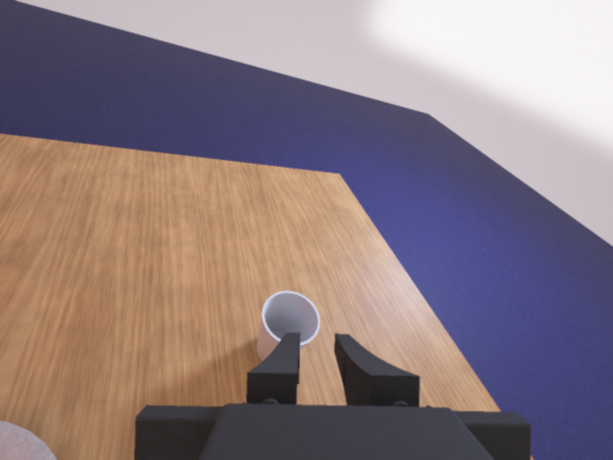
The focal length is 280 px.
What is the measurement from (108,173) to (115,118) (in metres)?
1.693

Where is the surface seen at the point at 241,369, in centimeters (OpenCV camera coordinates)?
(-8.6, 18.6, 37.3)

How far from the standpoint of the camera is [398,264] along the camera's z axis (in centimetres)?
64.9

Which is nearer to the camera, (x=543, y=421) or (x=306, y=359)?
(x=306, y=359)

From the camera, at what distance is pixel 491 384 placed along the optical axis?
1.258 m

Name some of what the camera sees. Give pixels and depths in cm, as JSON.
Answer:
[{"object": "cup", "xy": [286, 319], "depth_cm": 40.9}]

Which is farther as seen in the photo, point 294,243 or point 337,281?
point 294,243

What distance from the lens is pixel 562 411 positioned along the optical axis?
4.180 ft

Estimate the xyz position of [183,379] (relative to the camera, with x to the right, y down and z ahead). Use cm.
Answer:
(-15.1, 18.4, 34.3)

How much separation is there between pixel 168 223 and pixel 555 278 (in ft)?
9.135

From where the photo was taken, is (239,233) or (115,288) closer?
(115,288)

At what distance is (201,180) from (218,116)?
201.5 centimetres

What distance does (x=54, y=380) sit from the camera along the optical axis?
0.304 meters

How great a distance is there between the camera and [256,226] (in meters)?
0.587

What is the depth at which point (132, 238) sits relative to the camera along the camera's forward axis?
47.0 cm

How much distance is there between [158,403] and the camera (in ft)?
1.045

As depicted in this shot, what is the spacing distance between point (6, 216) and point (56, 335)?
0.235 m

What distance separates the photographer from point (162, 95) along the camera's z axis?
2.344m
